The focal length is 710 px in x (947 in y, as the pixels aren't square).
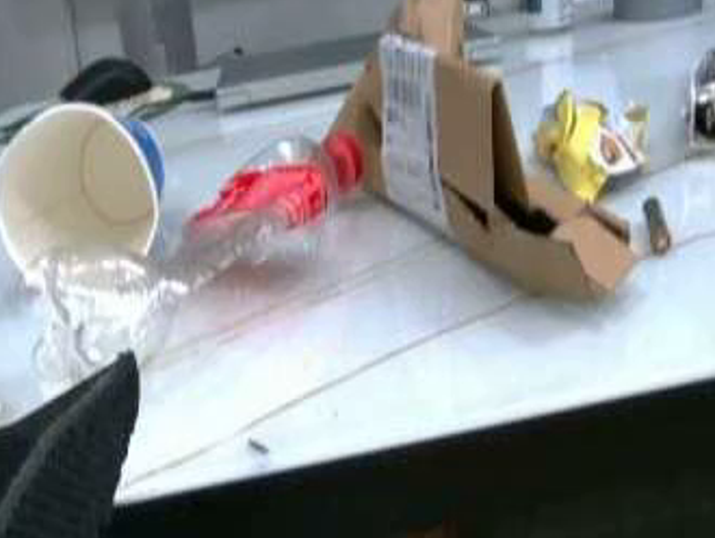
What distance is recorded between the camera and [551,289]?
33.6cm

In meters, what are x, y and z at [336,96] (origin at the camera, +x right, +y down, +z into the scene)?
(-0.020, -0.134, 0.751)

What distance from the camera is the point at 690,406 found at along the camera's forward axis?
281mm

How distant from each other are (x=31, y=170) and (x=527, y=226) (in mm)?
281

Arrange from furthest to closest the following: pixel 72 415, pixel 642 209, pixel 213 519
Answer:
pixel 642 209 > pixel 213 519 > pixel 72 415

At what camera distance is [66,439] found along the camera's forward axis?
92 millimetres

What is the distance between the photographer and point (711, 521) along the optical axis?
1.20 m

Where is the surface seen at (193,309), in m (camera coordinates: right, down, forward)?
(-0.089, 0.017, 0.387)

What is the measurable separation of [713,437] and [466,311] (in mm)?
118

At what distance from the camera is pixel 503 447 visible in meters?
0.28

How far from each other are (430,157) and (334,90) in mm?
402

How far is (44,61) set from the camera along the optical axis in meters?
2.53

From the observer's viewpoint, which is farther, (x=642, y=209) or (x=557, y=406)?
(x=642, y=209)

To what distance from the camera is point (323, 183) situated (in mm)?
401

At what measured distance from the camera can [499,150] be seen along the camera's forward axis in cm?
33.3

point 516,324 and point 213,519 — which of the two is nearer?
point 213,519

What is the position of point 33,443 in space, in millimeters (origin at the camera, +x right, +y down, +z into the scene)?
(-43, 17, 91)

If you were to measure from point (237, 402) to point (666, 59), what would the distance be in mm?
554

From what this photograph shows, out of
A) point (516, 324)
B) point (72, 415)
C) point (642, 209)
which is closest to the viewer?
point (72, 415)

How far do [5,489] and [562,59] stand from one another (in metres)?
0.73

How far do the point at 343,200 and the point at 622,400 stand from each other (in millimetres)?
258

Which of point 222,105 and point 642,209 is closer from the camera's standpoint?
point 642,209

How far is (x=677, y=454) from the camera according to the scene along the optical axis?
0.29 metres
